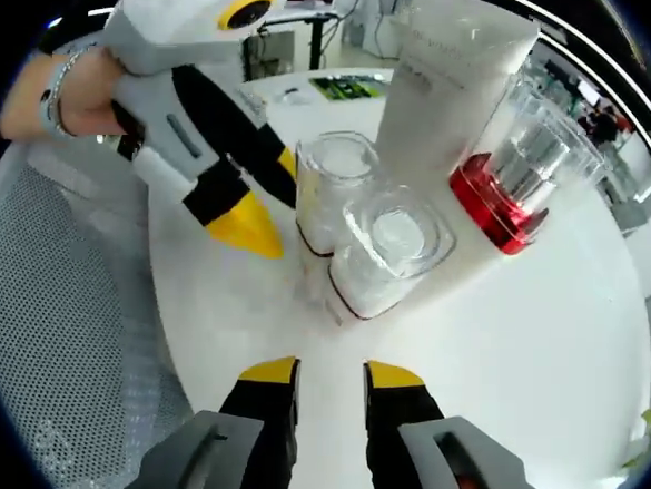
Point (336, 392) from point (486, 256), distance in centimeters? Just the number.

13

Which is further off, point (486, 256) or point (374, 321)?

point (374, 321)

distance from point (357, 166) to point (296, 325) in centimeters? Just the number.

13

